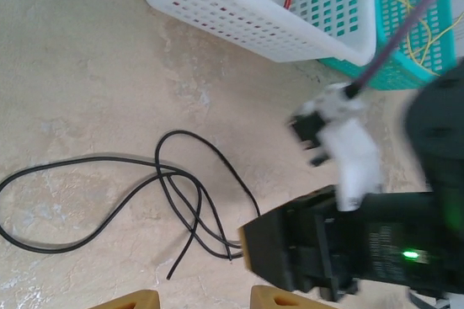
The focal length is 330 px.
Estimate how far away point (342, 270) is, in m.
0.202
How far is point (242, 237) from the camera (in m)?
0.251
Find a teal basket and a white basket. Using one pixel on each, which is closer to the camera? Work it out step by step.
Teal basket: at (400, 73), depth ≈ 44.0 cm
White basket: at (204, 2), depth ≈ 26.8 cm
Depths: 26.8 < 44.0
Answer: white basket
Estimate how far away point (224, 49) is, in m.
0.362
